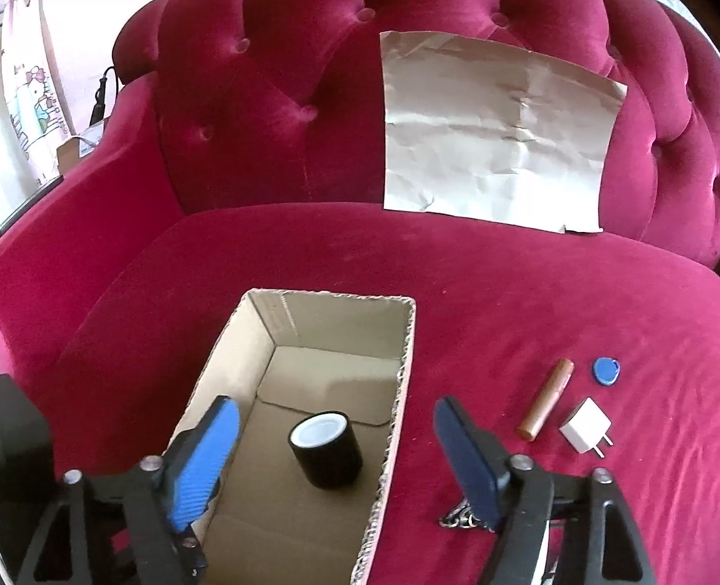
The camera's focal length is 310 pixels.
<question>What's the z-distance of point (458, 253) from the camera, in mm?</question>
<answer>approximately 322 millimeters</answer>
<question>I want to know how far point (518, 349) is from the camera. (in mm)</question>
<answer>approximately 234 millimeters</answer>
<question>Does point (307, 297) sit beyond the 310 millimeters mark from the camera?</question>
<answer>no</answer>
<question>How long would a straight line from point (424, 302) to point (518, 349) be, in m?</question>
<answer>approximately 0.096 meters</answer>
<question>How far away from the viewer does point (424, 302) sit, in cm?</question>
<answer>approximately 28.0 centimeters</answer>
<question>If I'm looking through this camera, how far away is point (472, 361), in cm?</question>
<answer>approximately 23.2 centimeters</answer>
